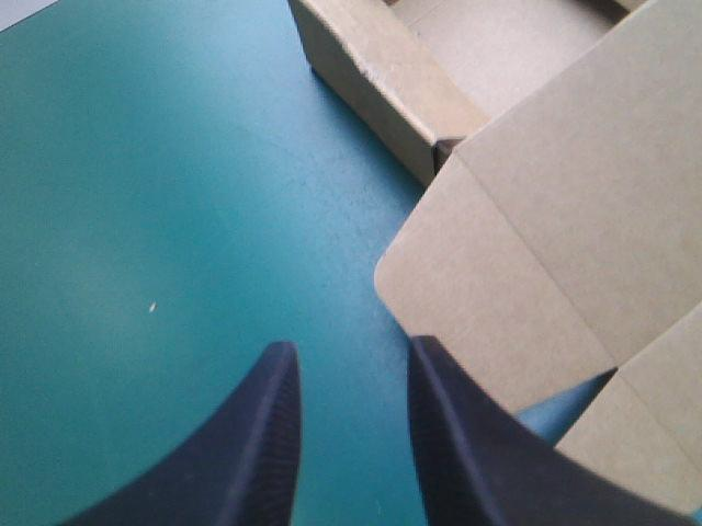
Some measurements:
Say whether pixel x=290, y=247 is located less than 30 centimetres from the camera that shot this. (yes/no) no
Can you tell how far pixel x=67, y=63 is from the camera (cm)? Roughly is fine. About 55 centimetres.
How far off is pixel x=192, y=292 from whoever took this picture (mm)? Its depth is about 455 millimetres.
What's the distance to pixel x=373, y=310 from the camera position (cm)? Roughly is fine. Its depth is about 43 centimetres.
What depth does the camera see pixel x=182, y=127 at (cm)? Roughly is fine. It's 51 centimetres away.
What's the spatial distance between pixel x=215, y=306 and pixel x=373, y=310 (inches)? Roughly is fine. ~5 inches
